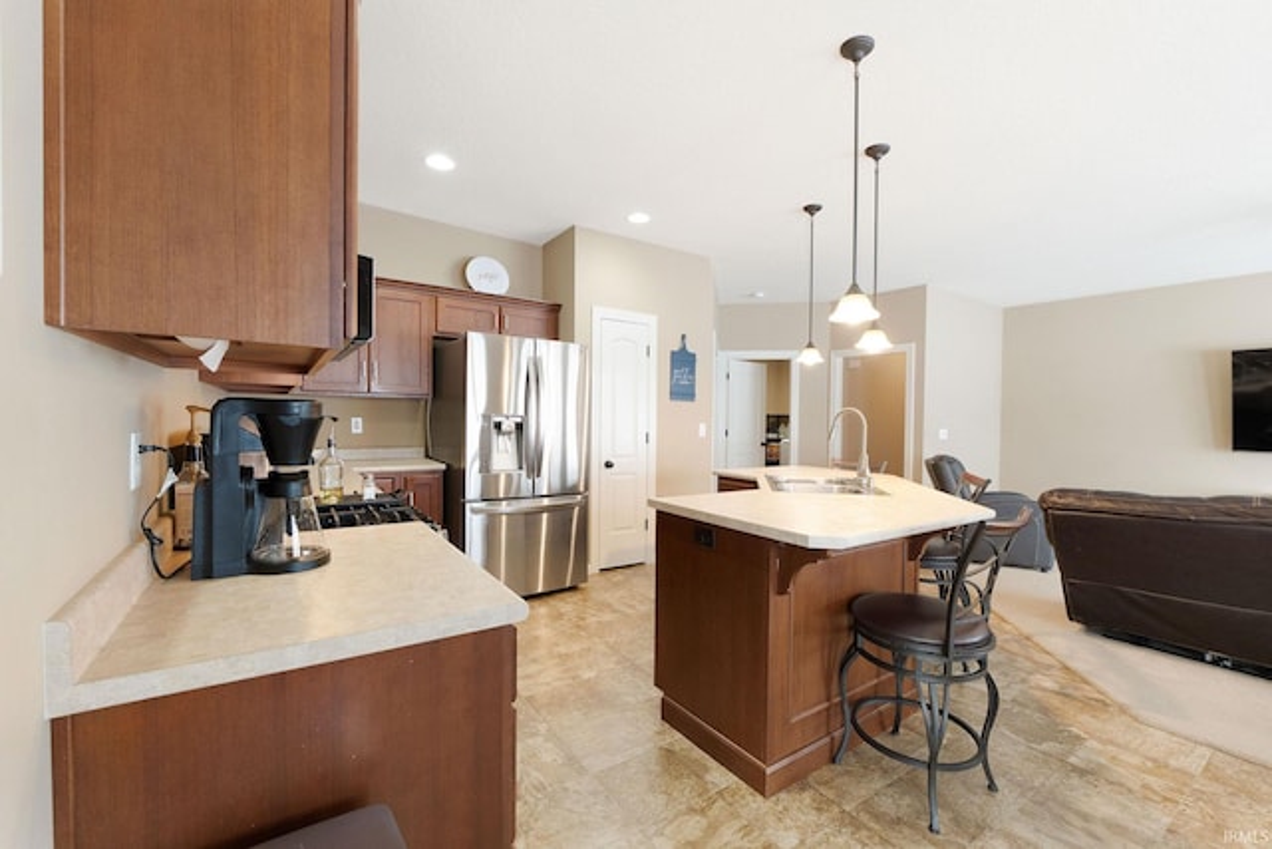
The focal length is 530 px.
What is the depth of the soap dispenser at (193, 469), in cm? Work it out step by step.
Endpoints: (202, 406), (180, 551)
Actual span ≈ 38.2 cm
Span in pixels = sqrt((202 - 180)^2 + (551 - 406)^2) = 147 px
Depth = focal length * actual span / span in pixels = 530 * 38.2 / 147 = 137.7 cm
